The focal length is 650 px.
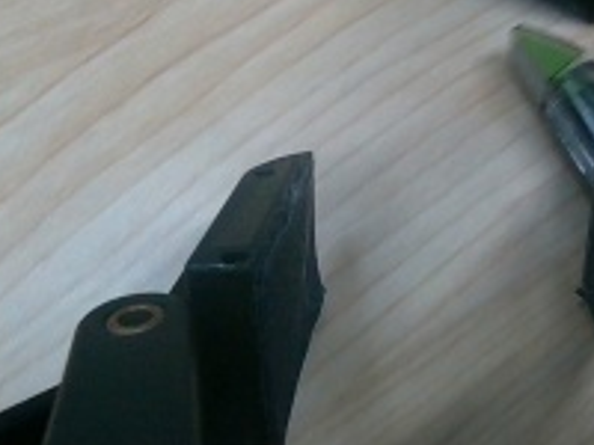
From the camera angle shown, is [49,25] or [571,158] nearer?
[571,158]

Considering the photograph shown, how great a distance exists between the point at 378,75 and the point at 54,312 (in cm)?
7.3

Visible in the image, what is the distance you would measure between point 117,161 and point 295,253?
0.06 m

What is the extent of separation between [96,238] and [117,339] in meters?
0.06

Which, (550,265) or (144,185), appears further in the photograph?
(144,185)

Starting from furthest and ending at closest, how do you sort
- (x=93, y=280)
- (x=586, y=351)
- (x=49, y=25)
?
(x=49, y=25)
(x=93, y=280)
(x=586, y=351)

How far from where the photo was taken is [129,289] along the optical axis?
4.72 inches

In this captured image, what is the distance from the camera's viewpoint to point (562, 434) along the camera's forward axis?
0.10 meters

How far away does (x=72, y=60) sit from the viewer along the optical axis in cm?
14.0

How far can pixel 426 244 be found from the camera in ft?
0.37

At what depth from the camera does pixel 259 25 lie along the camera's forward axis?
0.443 feet

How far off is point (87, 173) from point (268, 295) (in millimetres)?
67

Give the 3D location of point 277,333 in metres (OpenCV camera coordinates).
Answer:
(-0.002, 0.013, 0.079)

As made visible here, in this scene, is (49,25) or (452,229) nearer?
(452,229)

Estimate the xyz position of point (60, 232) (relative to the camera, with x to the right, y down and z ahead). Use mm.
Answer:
(-43, 2, 126)

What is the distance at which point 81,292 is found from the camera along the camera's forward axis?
0.398ft

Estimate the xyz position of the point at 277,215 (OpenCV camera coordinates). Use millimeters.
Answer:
(-2, -1, 83)

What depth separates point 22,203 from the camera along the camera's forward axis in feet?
0.43

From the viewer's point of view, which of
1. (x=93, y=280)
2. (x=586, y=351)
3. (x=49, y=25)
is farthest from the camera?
(x=49, y=25)

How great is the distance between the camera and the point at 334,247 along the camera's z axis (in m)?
0.12

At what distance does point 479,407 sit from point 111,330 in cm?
5.9

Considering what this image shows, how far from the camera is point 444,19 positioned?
0.417 ft

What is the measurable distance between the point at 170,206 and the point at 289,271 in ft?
0.15
